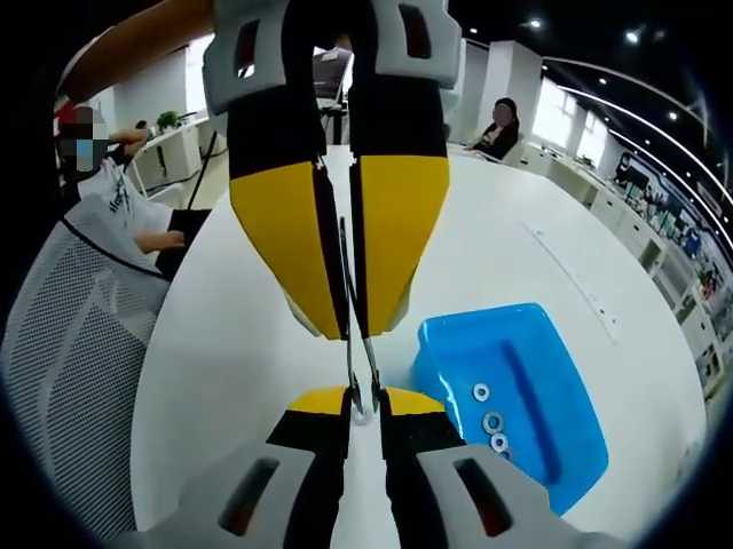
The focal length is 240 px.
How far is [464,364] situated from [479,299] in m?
0.089

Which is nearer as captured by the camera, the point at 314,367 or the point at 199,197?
the point at 314,367

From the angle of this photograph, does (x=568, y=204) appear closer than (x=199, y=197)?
Yes

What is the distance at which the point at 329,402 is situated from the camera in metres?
0.086

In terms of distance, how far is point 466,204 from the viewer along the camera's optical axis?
42.0 centimetres

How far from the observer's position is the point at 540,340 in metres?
0.167

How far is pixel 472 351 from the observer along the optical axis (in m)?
0.193

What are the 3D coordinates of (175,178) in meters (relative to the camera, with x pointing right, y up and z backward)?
(-2.627, 1.376, -2.297)

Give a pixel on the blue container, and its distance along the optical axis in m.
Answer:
[561, 390], 0.134 m

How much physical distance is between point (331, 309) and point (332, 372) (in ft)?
0.446

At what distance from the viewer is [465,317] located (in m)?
0.161

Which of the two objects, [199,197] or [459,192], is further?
[199,197]

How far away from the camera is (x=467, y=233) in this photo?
1.125ft

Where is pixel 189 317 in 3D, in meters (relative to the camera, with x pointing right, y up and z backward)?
(-0.181, -0.038, -0.194)

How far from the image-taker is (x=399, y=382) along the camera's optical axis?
17.6 cm

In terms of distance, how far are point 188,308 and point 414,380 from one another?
9.08 inches

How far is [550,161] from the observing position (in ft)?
6.579

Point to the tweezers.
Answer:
(349, 357)

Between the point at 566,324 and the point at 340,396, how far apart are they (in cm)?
29.4
